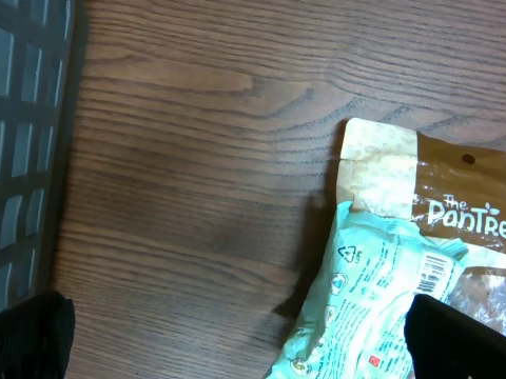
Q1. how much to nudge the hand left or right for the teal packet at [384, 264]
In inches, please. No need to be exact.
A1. 3 in right

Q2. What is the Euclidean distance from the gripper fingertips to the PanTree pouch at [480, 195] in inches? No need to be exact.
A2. around 7 in

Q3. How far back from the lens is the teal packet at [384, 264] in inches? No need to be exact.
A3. around 7 in

